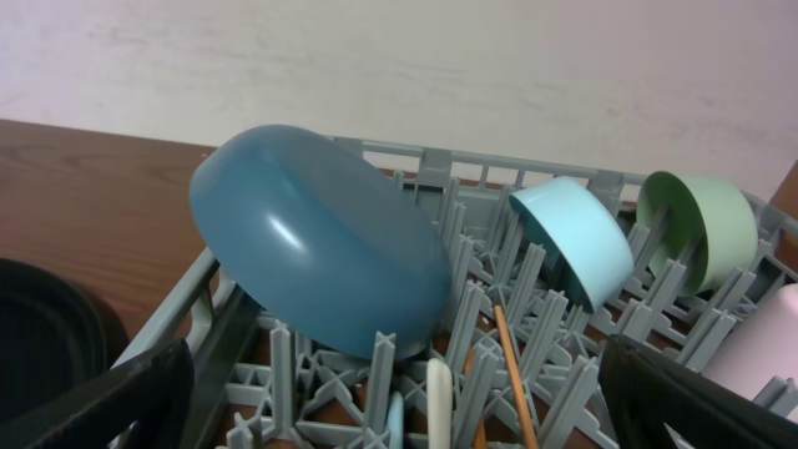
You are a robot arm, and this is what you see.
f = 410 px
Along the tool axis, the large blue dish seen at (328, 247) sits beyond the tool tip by 11 cm.
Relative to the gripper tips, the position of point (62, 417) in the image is lower.
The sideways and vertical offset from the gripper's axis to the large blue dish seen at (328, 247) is 4 cm left and 3 cm down.
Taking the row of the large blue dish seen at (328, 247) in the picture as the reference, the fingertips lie below it.
